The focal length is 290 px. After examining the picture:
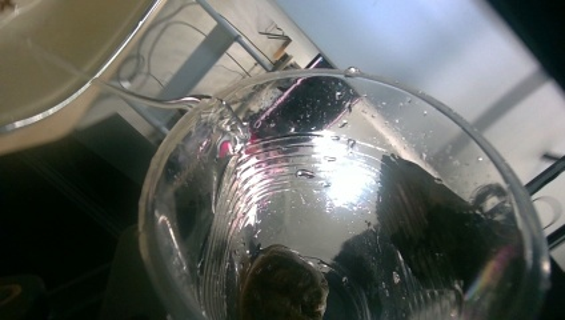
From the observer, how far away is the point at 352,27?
145.2 cm

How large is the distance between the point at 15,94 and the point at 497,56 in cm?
167.4

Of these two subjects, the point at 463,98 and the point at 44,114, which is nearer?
the point at 44,114

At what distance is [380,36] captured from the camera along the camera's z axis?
1.429m

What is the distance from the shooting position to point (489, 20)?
1.293m

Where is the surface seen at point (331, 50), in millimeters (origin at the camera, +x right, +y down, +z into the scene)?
(254, -566, 1493)

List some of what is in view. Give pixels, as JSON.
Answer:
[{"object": "cup", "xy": [347, 200]}]

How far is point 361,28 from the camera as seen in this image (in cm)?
144.2

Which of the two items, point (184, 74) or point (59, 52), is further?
point (184, 74)

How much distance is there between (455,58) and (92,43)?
158.7 cm

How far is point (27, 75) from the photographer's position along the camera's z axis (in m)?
0.111

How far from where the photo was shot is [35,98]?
0.112 m

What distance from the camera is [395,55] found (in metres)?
1.426

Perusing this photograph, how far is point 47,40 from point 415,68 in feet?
5.085

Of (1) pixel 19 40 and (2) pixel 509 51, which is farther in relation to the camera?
(2) pixel 509 51

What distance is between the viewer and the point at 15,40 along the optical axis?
0.109m

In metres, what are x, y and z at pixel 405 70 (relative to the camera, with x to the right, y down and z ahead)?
(0.611, -0.443, 1.425)

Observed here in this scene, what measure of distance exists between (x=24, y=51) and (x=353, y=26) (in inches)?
60.92
